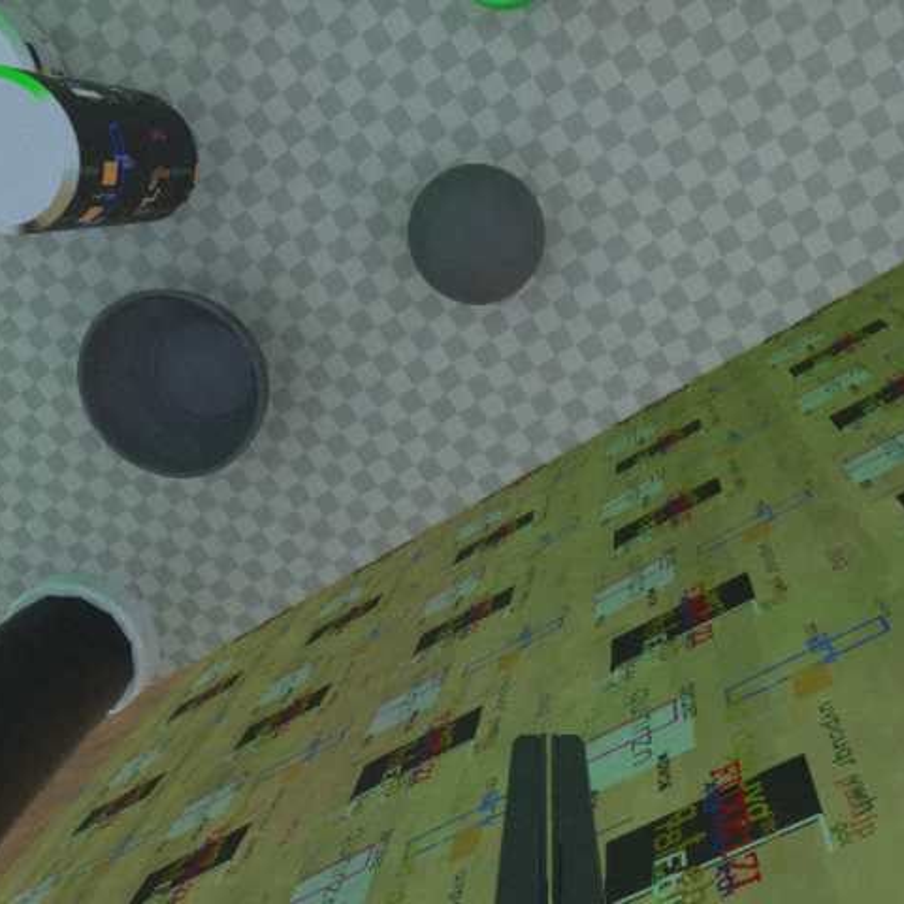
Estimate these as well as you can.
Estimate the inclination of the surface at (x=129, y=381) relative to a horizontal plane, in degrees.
Approx. 61°
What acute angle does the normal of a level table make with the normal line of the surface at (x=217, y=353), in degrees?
Approx. 0°
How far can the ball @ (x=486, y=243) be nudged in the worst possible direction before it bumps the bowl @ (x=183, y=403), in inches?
Approx. 3.6 inches
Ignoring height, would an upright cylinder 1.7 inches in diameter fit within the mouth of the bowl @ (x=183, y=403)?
Yes
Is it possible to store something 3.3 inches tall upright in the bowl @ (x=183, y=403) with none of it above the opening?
No
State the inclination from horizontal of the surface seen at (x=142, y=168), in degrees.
Approx. 90°
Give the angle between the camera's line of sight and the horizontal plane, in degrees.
Approx. 71°
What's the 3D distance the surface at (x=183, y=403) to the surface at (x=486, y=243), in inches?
Approx. 8.3 inches
